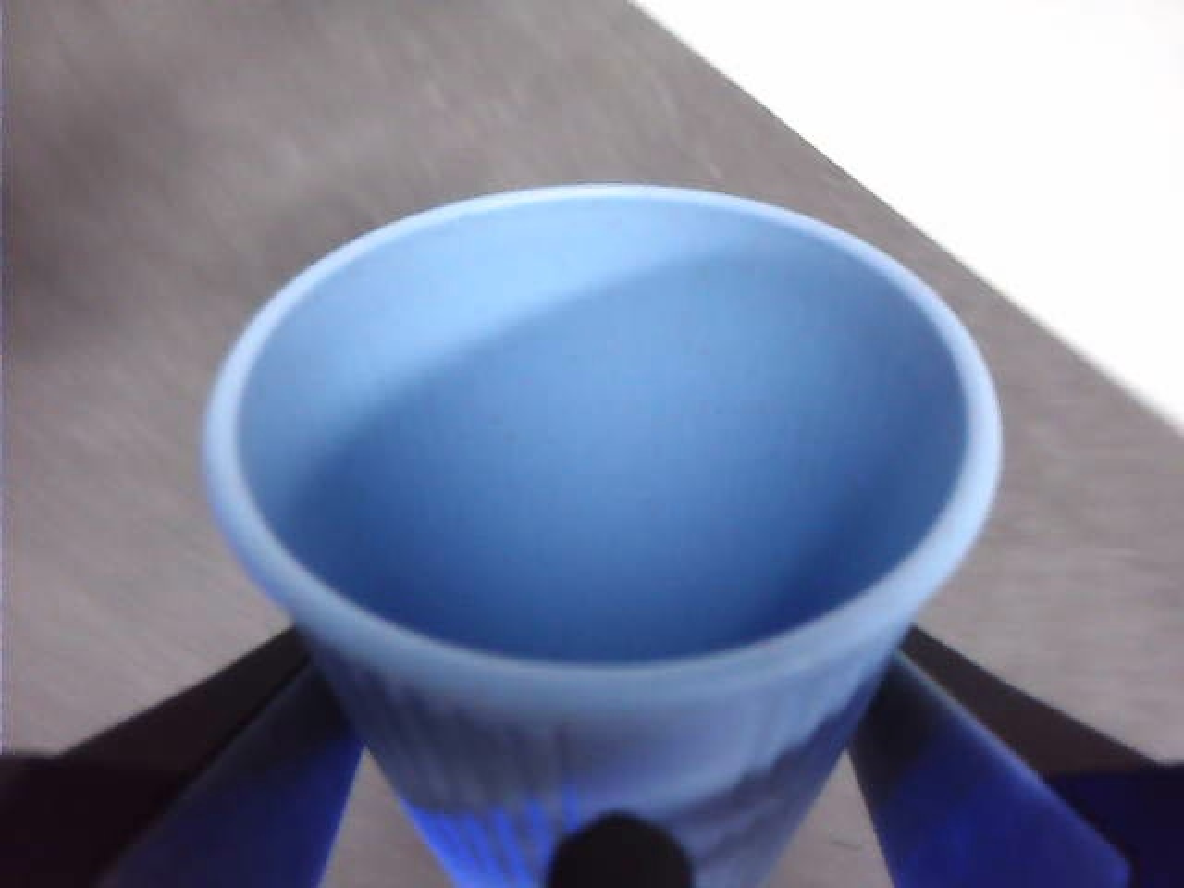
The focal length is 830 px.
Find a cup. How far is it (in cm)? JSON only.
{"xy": [602, 476], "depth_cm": 13.4}
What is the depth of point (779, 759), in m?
0.074
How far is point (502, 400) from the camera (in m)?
0.124
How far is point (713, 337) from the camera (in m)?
0.117
